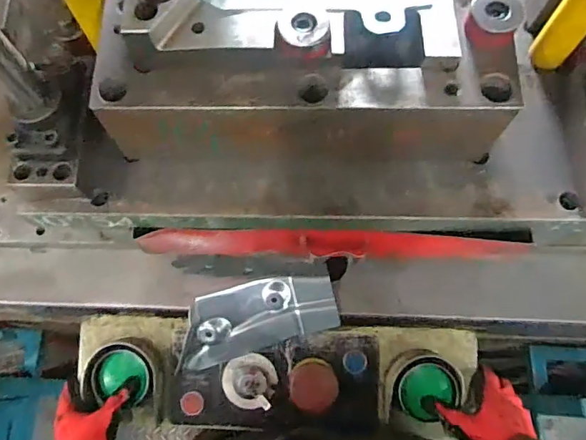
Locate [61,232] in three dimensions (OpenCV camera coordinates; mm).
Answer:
(-295, 16, 611)

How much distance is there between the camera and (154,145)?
1.651 feet

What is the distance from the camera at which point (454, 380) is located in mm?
583

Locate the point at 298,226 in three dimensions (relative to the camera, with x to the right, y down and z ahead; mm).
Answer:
(5, 7, 532)

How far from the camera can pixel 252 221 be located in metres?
0.528

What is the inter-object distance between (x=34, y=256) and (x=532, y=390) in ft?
3.094

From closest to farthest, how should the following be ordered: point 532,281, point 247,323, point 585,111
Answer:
1. point 585,111
2. point 247,323
3. point 532,281

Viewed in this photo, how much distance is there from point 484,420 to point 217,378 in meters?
0.312

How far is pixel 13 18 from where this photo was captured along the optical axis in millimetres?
681

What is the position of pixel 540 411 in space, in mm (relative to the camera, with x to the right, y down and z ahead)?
(488, 379, 986)

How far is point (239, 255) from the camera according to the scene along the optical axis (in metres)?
0.608

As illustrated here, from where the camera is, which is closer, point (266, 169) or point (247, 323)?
point (266, 169)

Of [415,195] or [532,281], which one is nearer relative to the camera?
[415,195]

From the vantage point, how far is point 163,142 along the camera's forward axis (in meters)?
0.504

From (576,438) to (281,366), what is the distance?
2.278 ft

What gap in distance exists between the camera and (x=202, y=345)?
0.593 meters

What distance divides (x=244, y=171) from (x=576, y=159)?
0.339m

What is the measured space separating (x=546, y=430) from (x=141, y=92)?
97.2 centimetres

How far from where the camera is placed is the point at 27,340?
1.025 meters

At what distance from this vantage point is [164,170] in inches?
20.10

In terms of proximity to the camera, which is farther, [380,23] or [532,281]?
[532,281]

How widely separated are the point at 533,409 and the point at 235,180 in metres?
0.828

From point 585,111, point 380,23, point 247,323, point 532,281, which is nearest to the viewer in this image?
point 380,23
